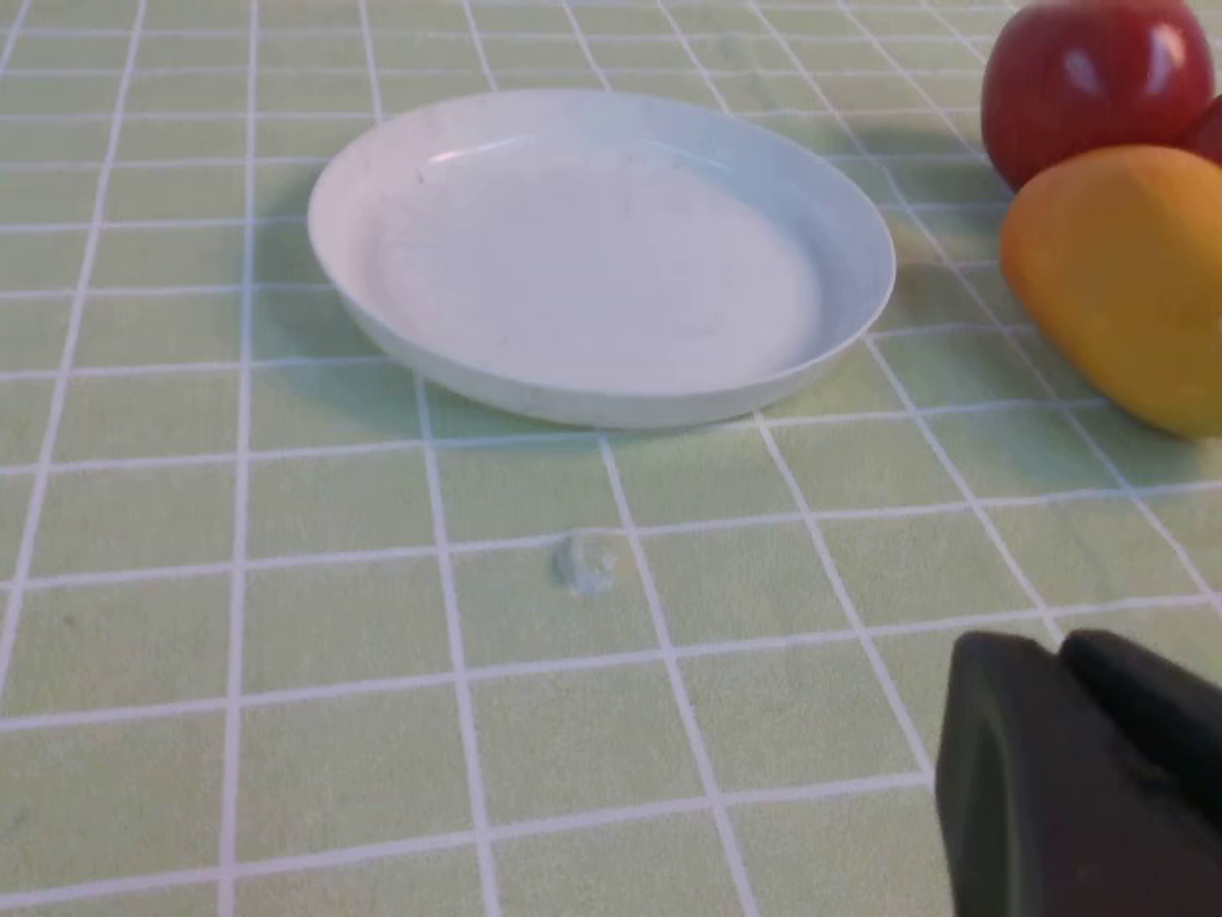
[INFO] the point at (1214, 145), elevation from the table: 5.1 cm.
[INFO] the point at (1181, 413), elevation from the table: 1.8 cm.
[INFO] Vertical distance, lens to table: 20.7 cm.
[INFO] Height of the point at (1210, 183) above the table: 6.1 cm.
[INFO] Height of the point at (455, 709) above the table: 0.0 cm.
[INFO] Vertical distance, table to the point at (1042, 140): 3.3 cm.
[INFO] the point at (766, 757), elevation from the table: 0.0 cm.
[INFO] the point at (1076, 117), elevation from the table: 4.4 cm.
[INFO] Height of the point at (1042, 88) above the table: 4.8 cm.
